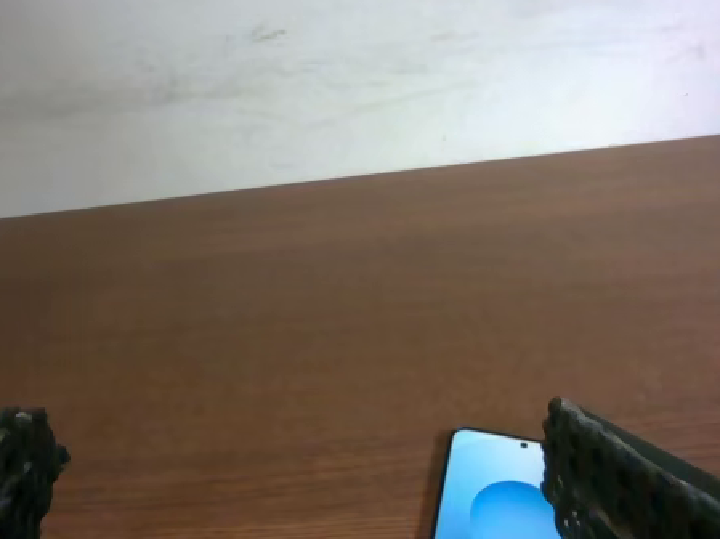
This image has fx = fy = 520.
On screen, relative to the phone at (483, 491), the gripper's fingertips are higher.
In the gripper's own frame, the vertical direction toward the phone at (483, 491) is down.
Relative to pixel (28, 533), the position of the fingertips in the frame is higher.
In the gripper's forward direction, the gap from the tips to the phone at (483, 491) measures 11 cm.
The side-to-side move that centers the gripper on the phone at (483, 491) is 9 cm right.
